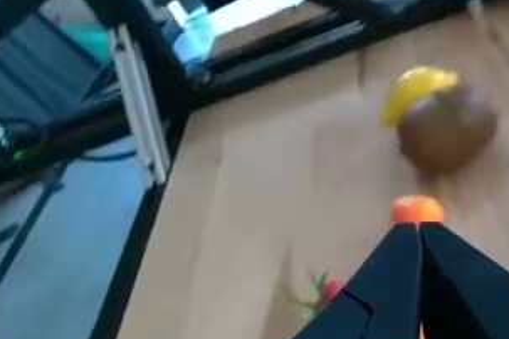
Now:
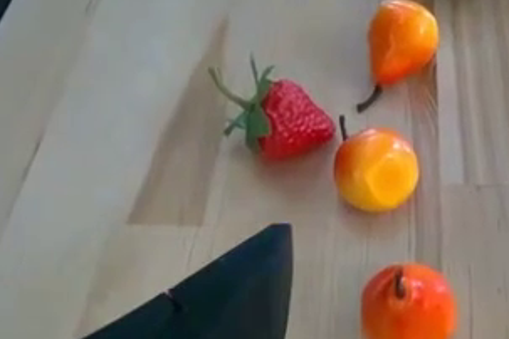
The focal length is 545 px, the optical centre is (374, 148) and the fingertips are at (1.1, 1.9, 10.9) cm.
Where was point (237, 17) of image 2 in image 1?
[297, 242]
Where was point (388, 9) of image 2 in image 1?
[401, 201]
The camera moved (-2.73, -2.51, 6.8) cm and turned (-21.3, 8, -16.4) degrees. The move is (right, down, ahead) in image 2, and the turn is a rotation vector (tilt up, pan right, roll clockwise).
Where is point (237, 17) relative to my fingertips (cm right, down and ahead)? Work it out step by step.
Same point in image 1: (297, 242)
Lens distortion: small
Without the rotation = (297, 242) rotated by (21.3, -8, 16.4) degrees = (221, 1)
Shift in x = 221 - 237 = -16 px
Pixels from centre = 221 - 374 = -153 px
Depth = (focal length × move right - pixels from centre × move ahead) / shift = (545 × (-2.73) - (-153) × 6.8) / (-16) = (-1487.85 - (-1040.4)) / (-16) = -447.45 / (-16) = 28.0 cm
Right of the camera = (x - centre x) × depth / focal length = (237 - 374) × 28.0 / 545 = -7.0 cm
Down from the camera = (y - centre y) × depth / focal length = (17 - 148) × 28.0 / 545 = -6.7 cm
Offset = (right, down, depth) - fingertips = (-7.0, -6.7, 28.0) - (1.1, 1.9, 10.9) = (-8.1, -8.6, 17.1) cm
Between the fingers? no
